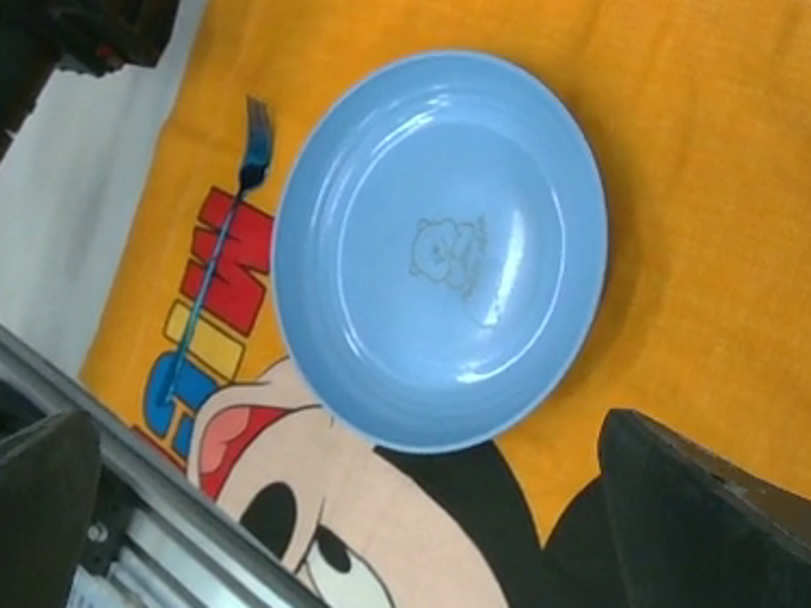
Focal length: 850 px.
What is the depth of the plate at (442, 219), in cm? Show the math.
True span: about 19.8 cm
Edge pixels: (440, 53), (440, 451)
Apparent span = 451 - 53 = 398 px
Distance from the camera = focal length * true span / apparent span = 850 * 19.8 / 398 = 42.3 cm
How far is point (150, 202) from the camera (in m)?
0.590
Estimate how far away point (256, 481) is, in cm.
51.6
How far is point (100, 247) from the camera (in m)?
0.625
